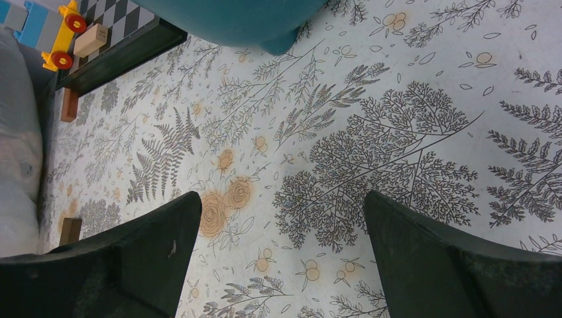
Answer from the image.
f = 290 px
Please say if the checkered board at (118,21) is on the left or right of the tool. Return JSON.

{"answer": "left"}

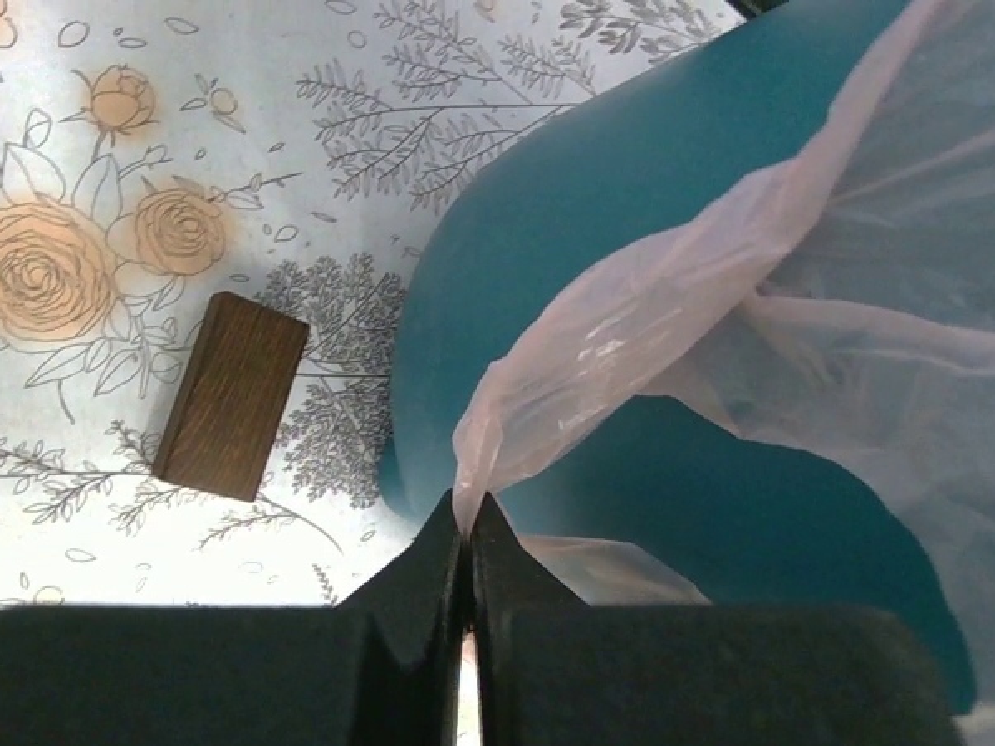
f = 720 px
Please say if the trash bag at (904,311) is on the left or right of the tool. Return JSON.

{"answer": "right"}

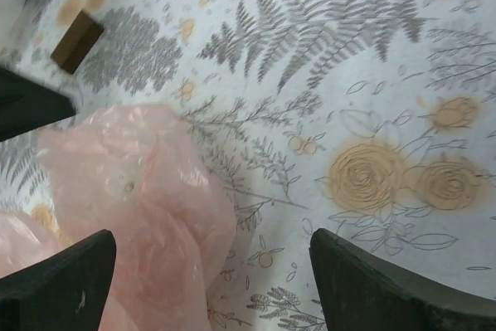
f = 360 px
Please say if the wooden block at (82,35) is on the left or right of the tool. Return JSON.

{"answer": "left"}

